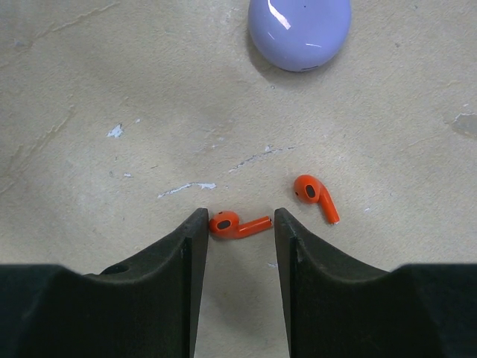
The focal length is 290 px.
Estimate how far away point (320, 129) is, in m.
0.16
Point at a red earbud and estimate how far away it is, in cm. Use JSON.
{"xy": [310, 190], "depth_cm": 14.2}
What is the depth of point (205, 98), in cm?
15.1
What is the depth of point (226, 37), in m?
0.15
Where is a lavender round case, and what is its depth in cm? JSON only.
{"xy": [299, 35], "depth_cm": 13.3}
